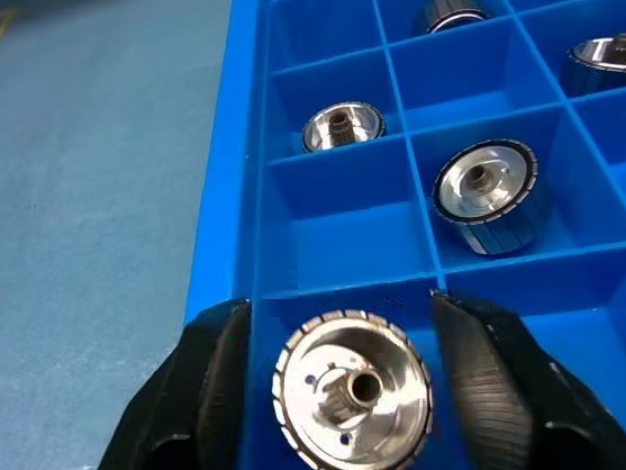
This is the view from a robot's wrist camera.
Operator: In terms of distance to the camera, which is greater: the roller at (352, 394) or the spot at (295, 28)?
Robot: The spot at (295, 28).
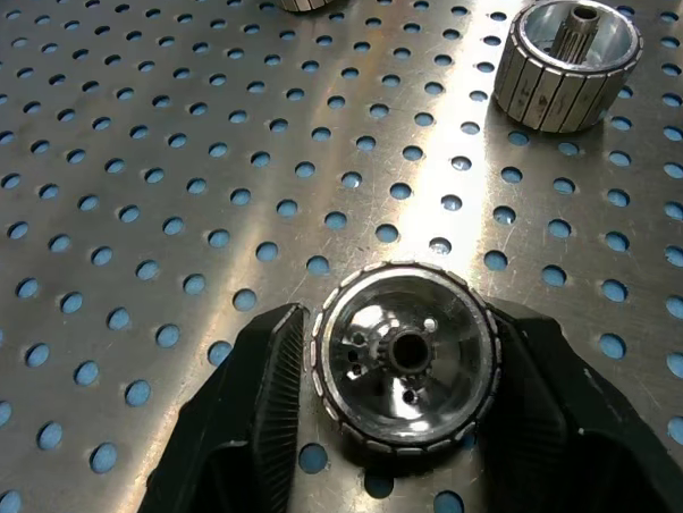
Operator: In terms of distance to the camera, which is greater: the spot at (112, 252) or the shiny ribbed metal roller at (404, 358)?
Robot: The spot at (112, 252).
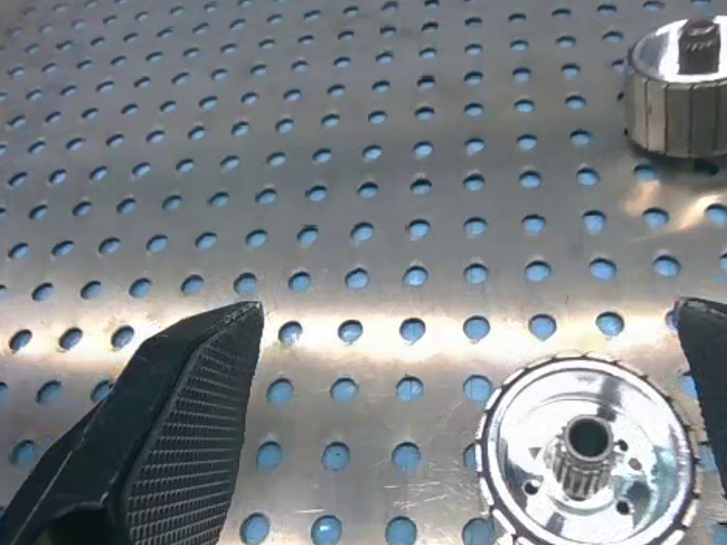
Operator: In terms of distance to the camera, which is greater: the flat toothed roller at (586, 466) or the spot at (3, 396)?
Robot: The spot at (3, 396).
